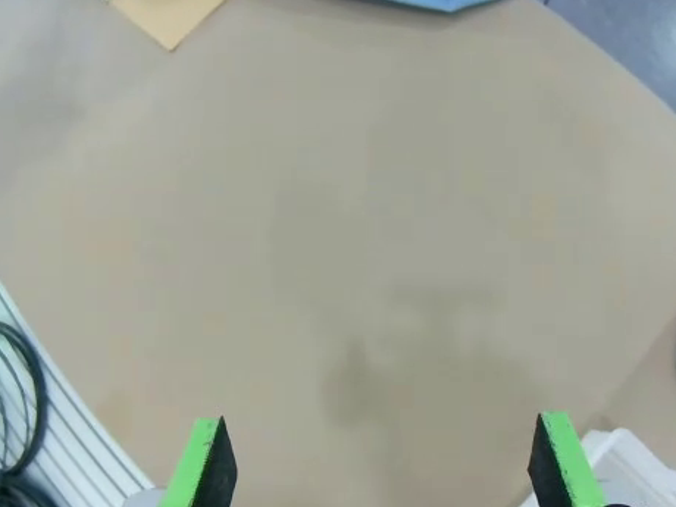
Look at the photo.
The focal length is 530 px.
The distance from the camera to the spot at pixel (284, 498) is 43.2 centimetres.
Between the spot at pixel (325, 172) and the spot at pixel (63, 413), the more distant from the lens is the spot at pixel (63, 413).
The z-distance from the camera to the spot at pixel (570, 19) is 137.6 centimetres.
